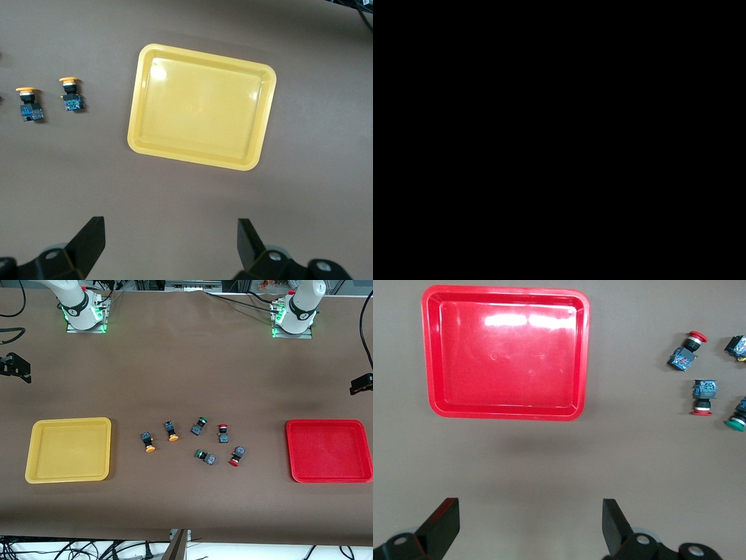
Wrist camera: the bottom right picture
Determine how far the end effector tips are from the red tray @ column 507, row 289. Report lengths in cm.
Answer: 42.5 centimeters
